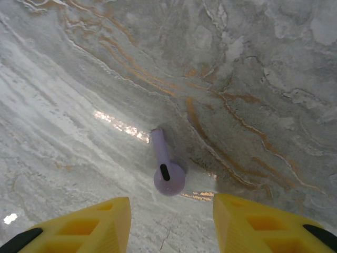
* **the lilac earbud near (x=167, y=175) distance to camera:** 9 cm.
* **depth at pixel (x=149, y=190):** 11 cm.
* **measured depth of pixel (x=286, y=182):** 9 cm.
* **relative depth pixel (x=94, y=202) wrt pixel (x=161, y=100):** 3 cm.
